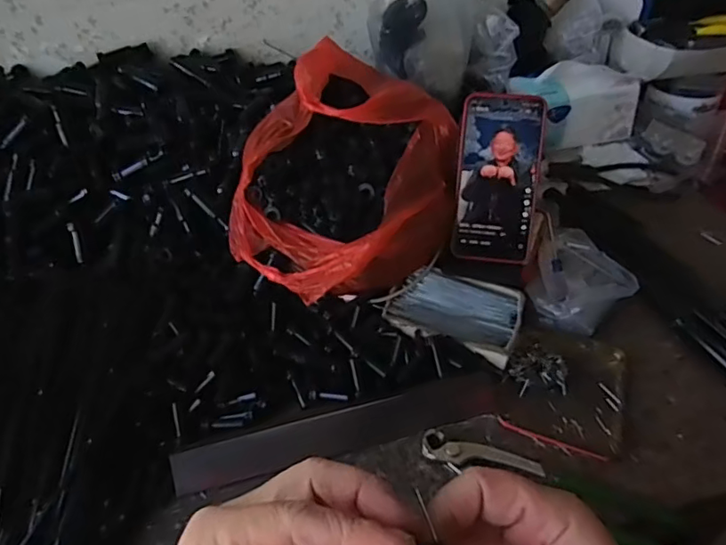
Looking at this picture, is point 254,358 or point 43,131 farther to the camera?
point 43,131

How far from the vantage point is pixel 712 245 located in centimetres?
67.8

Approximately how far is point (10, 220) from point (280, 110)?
323 millimetres

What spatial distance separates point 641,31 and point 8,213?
82.6 cm

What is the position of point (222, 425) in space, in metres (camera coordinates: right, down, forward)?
(-0.126, 0.135, 0.498)

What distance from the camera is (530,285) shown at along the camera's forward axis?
1.942 feet

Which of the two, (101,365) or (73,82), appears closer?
(101,365)

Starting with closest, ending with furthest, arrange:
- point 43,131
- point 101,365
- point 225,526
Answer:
point 225,526 < point 101,365 < point 43,131

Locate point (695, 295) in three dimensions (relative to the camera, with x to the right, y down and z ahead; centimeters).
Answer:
(34.2, 2.2, 59.8)

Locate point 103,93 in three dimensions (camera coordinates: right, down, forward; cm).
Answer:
(-32.5, -22.3, 65.9)

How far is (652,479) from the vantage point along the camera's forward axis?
0.48m

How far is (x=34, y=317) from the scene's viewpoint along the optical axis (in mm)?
508

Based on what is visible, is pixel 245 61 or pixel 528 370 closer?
pixel 528 370

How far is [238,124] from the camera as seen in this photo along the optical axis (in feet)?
2.11

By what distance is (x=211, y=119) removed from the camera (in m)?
0.65

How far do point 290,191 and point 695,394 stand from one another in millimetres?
426

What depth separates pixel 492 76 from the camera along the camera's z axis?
0.77 m

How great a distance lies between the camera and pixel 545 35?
791mm

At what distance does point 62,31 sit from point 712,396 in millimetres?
842

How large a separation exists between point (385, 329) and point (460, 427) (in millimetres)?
111

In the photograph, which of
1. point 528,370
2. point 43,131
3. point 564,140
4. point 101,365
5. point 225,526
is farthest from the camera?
point 564,140

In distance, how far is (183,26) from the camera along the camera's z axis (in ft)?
2.37

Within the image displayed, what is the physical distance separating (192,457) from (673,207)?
64.6cm
